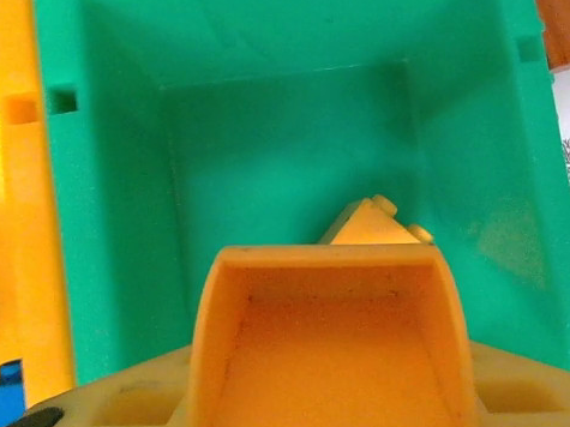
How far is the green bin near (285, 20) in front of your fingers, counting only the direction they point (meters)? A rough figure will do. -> 0.08 m.
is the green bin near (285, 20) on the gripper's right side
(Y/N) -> N
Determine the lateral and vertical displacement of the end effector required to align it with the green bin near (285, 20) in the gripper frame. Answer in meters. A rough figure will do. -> 0.01 m left, then 0.05 m up.
